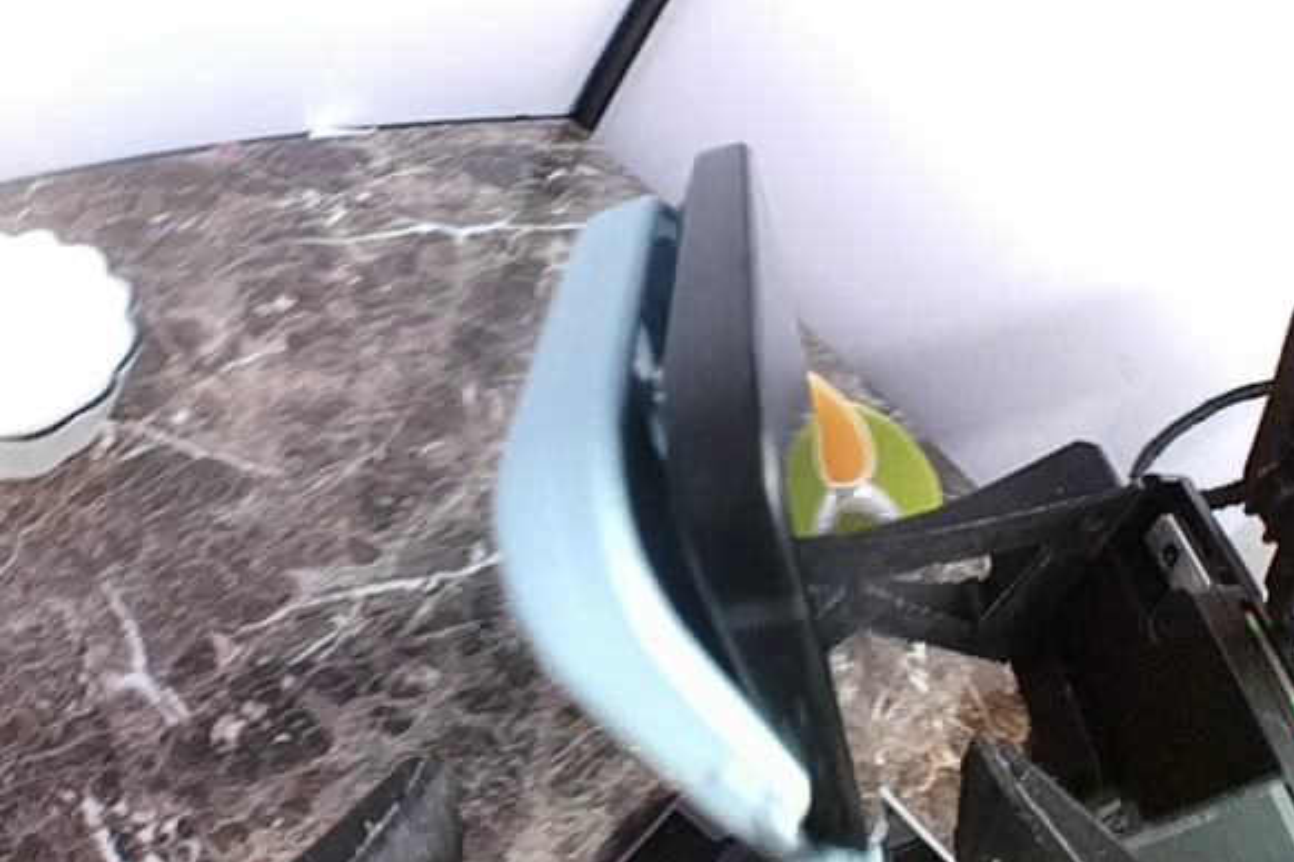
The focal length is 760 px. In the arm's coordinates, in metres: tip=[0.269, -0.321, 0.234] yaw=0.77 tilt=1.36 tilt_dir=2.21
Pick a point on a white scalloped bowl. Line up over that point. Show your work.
White scalloped bowl: at (67, 309)
Spot straight below the gripper: (711, 796)
Offset right in the image ≈ -0.250 m
Offset up in the image ≈ 0.216 m
Image right, in the arm's axes = (cos(yaw), sin(yaw)) = (cos(0.77), sin(0.77)) = (0.718, 0.696)
Image up, in the arm's axes = (-sin(yaw), cos(yaw)) = (-0.696, 0.718)
Move = offset right × image right + offset up × image up = -0.250 × (0.718, 0.696) + 0.216 × (-0.696, 0.718) = (-0.330, -0.019) m
Target = tip + move = (0.269, -0.321) + (-0.330, -0.019) = (-0.061, -0.340) m
Distance to move = √((-0.330)² + (-0.019)²) = 0.331 m
Lined up already (within 0.02 m)? 0.331 ≥ 0.02, so no
